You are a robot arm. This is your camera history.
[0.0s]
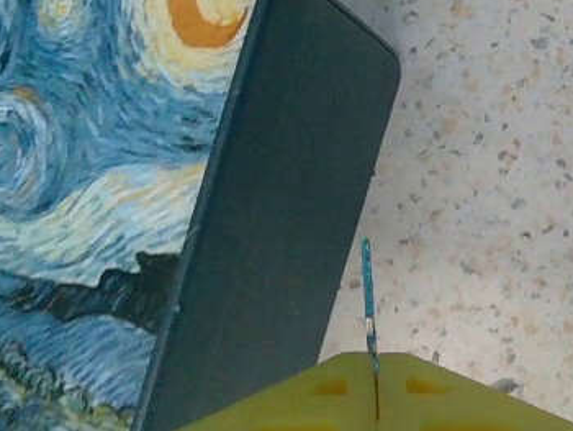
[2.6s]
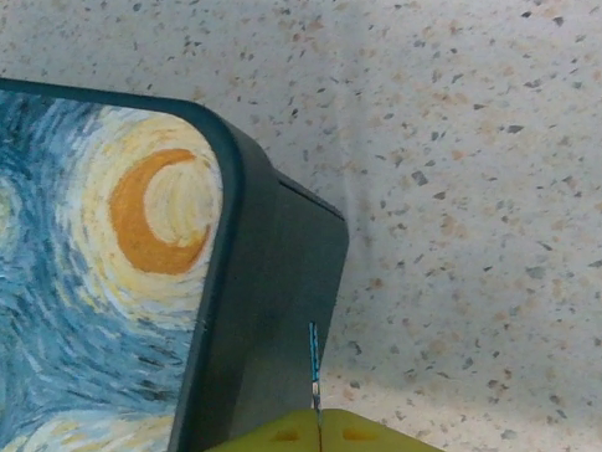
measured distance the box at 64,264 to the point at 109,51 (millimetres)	127
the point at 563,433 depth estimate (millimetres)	118
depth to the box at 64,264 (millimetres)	82
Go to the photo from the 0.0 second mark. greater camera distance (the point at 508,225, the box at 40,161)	point at 508,225
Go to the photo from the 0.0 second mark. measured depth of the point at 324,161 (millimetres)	152
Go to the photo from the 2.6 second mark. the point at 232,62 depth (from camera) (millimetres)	165
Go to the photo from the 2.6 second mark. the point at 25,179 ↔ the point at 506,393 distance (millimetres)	121
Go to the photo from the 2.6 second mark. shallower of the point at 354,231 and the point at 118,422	point at 118,422
